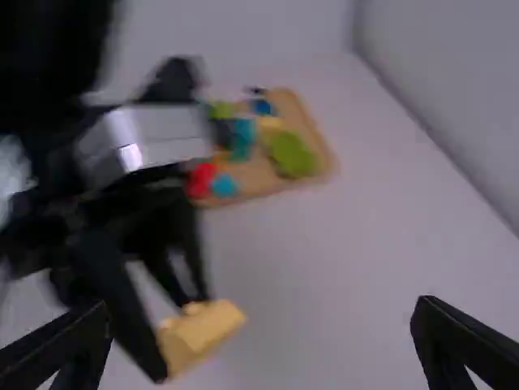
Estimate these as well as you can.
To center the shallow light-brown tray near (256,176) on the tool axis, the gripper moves 9 mm left and 124 mm down.
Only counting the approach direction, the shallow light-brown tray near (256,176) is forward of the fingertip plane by 417 mm.
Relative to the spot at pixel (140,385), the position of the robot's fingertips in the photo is higher.
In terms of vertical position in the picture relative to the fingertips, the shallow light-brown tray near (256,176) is further up.
